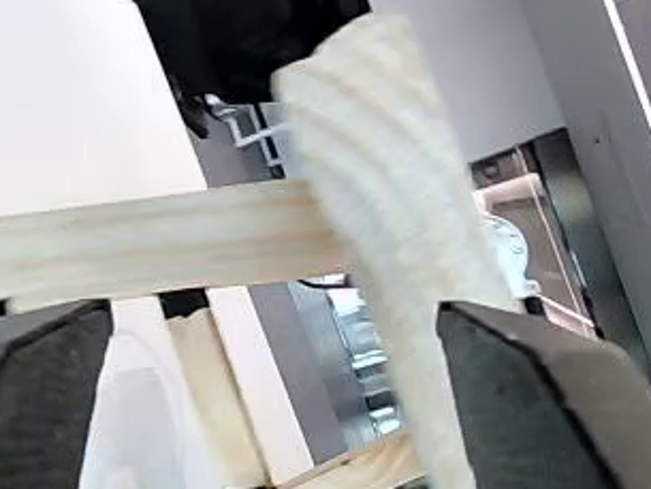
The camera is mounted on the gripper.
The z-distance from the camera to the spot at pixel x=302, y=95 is 5.3 inches.
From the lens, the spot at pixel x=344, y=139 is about 5.1 inches away.
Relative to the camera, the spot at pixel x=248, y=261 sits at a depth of 5.6 inches.
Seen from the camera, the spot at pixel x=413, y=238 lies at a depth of 5.0 inches.
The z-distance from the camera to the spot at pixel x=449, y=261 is 5.0 inches.
